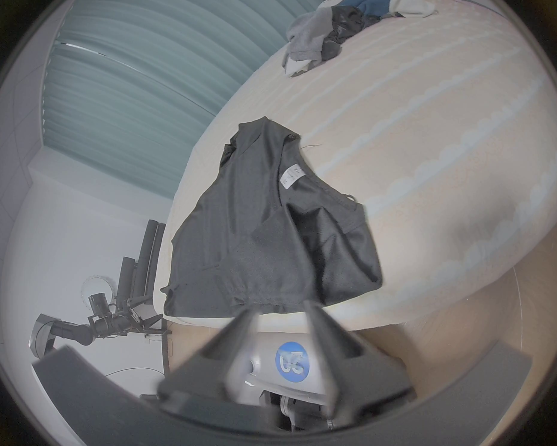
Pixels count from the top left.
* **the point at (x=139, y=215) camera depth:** 183 cm.
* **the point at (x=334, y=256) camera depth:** 13 cm.
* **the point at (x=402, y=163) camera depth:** 11 cm.
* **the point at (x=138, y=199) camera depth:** 186 cm.
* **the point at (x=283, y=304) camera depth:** 15 cm.
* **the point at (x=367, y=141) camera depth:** 14 cm.
